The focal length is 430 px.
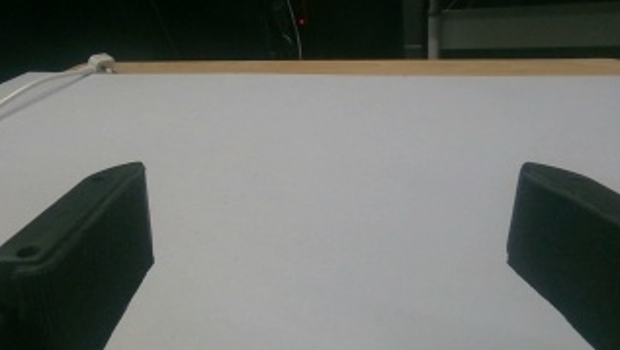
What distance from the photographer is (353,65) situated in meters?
0.504

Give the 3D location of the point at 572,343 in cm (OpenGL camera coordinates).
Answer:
(10.4, -6.7, -17.9)

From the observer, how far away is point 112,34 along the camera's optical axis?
1.395m

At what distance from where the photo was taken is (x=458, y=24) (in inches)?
66.62

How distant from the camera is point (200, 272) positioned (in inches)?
9.12

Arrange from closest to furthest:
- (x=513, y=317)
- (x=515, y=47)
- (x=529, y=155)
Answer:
(x=513, y=317) → (x=529, y=155) → (x=515, y=47)

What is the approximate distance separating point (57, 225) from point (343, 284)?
0.168 m

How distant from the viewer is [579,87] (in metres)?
0.370

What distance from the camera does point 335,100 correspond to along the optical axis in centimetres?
40.4

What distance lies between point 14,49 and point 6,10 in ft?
0.317

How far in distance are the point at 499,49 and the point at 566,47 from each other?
217mm

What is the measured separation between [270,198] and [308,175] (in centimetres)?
3.4

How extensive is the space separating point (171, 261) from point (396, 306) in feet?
0.414

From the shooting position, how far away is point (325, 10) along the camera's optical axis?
2.004 meters

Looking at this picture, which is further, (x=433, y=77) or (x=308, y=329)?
(x=433, y=77)

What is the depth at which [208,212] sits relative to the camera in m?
0.277

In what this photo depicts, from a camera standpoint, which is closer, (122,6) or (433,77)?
(433,77)

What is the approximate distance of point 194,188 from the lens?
11.93 inches

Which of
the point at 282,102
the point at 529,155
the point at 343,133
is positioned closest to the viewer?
the point at 529,155

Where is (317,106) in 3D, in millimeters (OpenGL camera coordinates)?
(7, 64, -397)

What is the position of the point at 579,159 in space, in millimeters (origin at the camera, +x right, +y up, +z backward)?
(172, 10, -282)

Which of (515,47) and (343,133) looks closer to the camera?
(343,133)

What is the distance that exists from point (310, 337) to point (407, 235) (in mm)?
81
